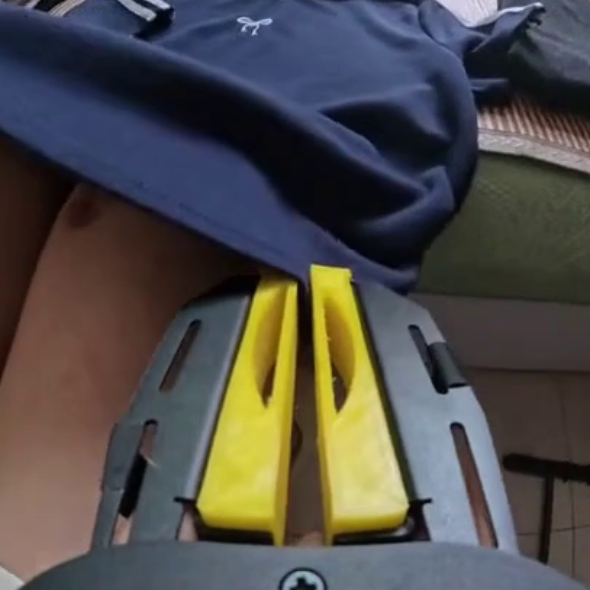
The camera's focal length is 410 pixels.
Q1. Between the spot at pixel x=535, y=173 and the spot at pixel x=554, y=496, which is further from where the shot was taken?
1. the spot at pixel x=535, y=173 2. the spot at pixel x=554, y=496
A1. 2.

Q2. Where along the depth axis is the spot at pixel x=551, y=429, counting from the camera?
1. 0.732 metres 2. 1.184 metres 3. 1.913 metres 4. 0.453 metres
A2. 1.

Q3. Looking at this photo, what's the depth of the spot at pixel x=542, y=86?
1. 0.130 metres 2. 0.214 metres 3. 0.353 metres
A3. 3.

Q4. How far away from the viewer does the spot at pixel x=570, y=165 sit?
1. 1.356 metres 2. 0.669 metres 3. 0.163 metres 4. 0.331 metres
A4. 4.

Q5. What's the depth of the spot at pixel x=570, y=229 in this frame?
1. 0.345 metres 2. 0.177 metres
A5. 1.

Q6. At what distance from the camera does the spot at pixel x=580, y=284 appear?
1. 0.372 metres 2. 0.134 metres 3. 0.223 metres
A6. 1.

